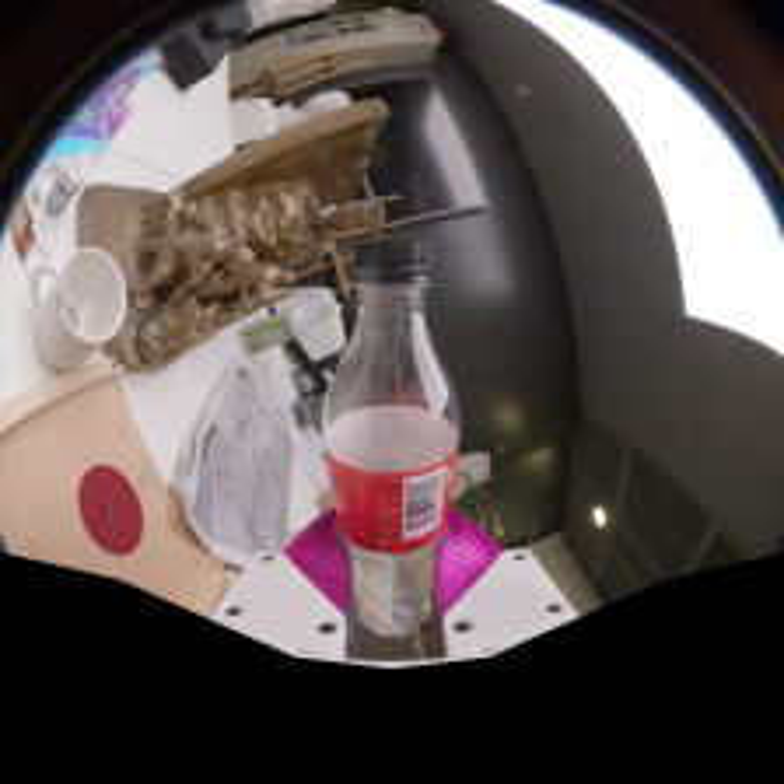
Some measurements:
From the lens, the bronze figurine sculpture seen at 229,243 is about 27.1 centimetres away.
